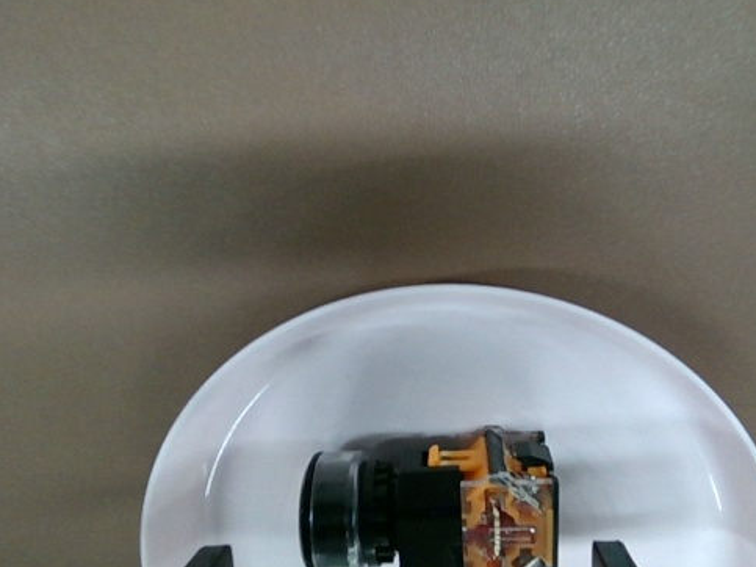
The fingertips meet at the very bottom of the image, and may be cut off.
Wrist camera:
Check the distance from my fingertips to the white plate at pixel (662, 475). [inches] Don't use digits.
three inches
